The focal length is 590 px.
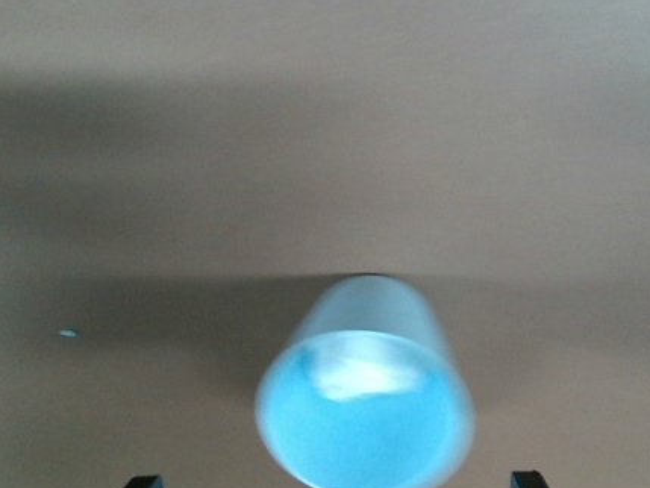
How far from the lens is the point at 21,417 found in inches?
13.53

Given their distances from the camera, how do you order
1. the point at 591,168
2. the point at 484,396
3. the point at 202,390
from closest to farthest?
the point at 591,168 < the point at 484,396 < the point at 202,390

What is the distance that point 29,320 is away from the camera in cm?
32.1

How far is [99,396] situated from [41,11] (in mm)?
195

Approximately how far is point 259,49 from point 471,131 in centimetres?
9.9

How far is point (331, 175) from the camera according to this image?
273 mm

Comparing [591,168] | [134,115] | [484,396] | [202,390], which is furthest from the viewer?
[202,390]

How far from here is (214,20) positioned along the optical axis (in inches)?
10.17

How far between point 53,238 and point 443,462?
0.710 feet

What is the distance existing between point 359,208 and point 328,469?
0.117 metres

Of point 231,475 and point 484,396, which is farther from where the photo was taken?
point 231,475

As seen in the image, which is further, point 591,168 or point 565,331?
point 565,331

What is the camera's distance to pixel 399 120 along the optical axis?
10.27 inches

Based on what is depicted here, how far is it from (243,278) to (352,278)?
0.054 metres

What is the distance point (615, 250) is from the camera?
10.45 inches

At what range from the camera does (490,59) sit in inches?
9.73

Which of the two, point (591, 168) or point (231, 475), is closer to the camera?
point (591, 168)

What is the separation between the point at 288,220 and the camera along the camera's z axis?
0.930 feet

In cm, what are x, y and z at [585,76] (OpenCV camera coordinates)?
(11.1, -7.2, 24.3)

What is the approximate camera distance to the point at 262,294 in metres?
0.298

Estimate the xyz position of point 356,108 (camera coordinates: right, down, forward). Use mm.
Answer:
(15, -60, 262)

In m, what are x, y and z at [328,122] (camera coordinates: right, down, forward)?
(0.002, -0.054, 0.266)
